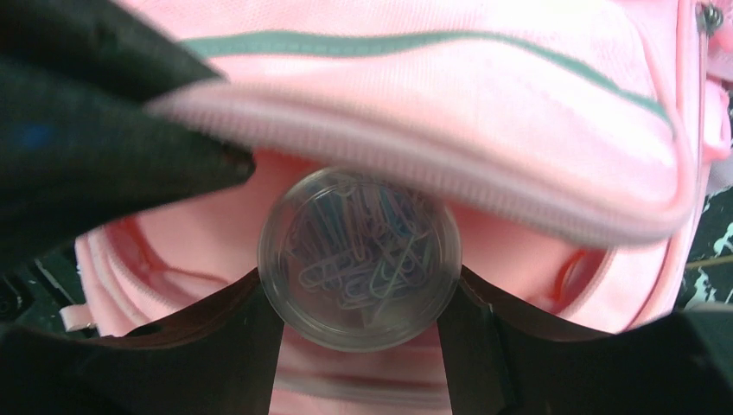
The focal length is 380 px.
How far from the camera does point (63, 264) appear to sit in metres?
0.288

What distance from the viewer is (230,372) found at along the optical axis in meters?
0.080

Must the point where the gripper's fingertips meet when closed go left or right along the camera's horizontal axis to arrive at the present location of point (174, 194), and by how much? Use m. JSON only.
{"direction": "left", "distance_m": 0.026}

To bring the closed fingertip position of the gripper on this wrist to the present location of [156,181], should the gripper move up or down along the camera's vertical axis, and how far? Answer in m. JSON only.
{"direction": "up", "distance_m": 0.022}

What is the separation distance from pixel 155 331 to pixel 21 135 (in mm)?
44

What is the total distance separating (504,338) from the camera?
0.071 meters

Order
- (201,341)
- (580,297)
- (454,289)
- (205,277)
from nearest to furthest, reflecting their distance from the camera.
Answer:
(201,341), (454,289), (580,297), (205,277)

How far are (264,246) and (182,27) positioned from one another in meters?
0.076

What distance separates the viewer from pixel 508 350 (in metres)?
0.069

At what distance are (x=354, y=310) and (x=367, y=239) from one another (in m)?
0.024

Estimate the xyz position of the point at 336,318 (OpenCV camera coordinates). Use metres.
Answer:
(-0.010, 0.035, 0.123)

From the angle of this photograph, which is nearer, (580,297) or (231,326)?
(231,326)

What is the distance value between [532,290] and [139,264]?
0.172m

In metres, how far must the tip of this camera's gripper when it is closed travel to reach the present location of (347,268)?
0.027

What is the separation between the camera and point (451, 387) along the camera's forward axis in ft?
0.371

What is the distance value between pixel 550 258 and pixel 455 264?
50 mm

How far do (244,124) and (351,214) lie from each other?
0.058 meters

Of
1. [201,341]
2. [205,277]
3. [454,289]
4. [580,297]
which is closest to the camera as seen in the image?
[201,341]

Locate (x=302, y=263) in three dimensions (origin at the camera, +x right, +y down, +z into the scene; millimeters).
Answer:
(-21, 17, 123)

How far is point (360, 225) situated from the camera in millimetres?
121

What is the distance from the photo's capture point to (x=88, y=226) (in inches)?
2.68

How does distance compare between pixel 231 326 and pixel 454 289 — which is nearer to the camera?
pixel 231 326

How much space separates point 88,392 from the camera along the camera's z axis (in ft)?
0.144

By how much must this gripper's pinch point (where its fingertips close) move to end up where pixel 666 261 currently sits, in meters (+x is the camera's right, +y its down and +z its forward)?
(0.133, 0.003, 0.006)

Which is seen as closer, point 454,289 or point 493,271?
point 454,289

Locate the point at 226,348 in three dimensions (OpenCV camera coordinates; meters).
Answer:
(-0.029, 0.029, 0.078)

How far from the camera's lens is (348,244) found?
122 mm
